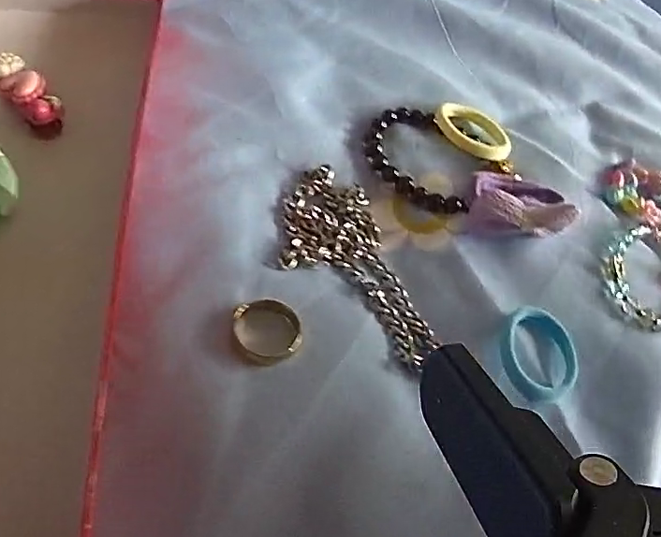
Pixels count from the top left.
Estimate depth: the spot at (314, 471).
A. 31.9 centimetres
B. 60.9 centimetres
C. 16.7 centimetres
C
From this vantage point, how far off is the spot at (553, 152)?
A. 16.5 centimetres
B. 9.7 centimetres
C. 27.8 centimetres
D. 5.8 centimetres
C
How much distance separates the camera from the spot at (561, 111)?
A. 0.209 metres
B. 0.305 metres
B
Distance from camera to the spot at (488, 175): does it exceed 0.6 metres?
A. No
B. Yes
A
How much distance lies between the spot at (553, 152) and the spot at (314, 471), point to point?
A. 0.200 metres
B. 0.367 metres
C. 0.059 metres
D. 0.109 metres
A
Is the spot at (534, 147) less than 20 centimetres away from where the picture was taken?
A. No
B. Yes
A
